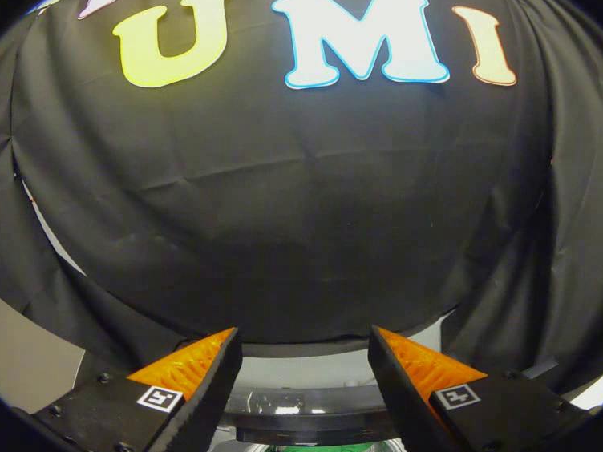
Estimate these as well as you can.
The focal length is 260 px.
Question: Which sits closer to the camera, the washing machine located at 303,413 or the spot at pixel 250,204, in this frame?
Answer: The washing machine located at 303,413.

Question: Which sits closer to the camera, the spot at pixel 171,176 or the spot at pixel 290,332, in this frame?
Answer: The spot at pixel 171,176.

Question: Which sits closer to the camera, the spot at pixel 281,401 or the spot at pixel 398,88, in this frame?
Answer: The spot at pixel 281,401.

